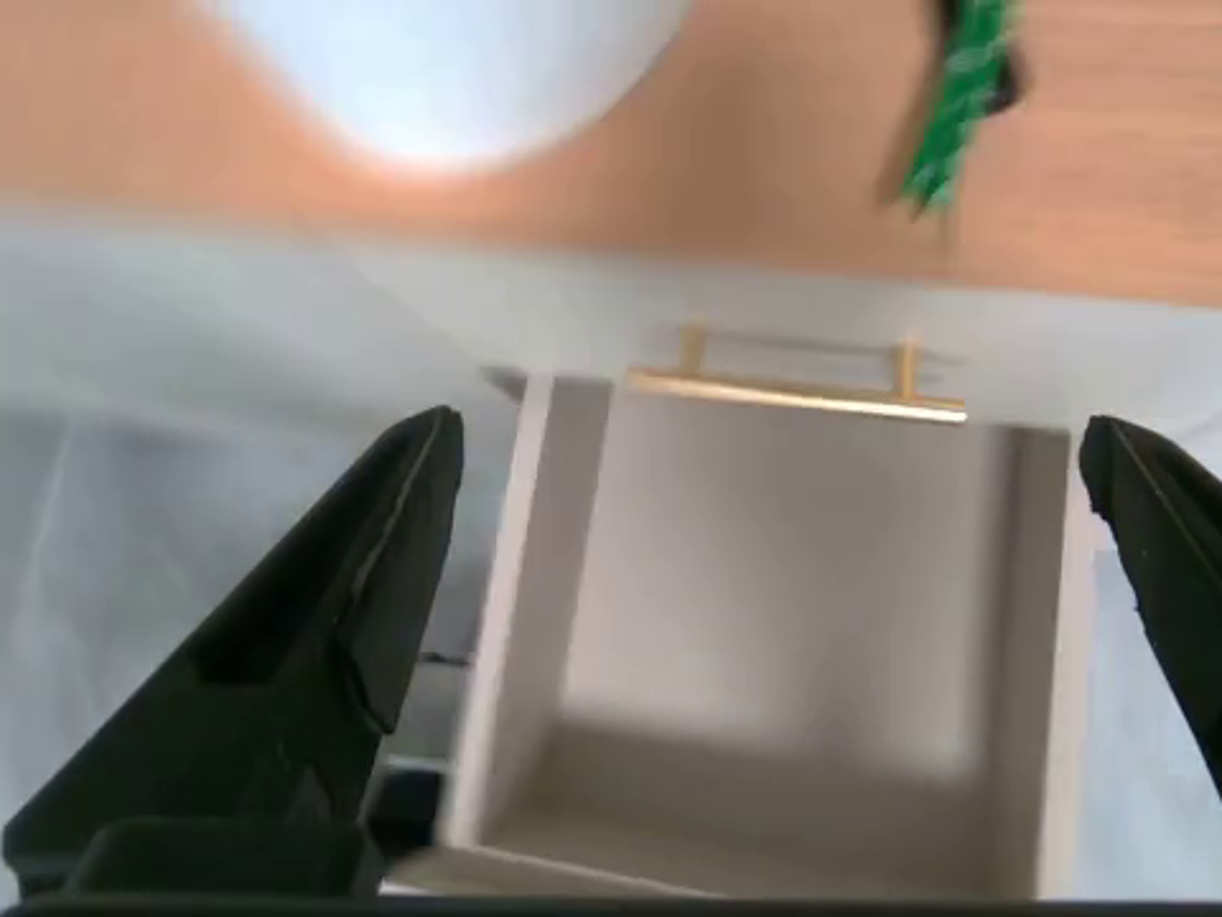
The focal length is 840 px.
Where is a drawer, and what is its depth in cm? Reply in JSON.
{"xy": [775, 722], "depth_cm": 61.4}
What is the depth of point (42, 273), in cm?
31.2
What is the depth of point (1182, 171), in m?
0.219
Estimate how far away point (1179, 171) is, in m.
0.220
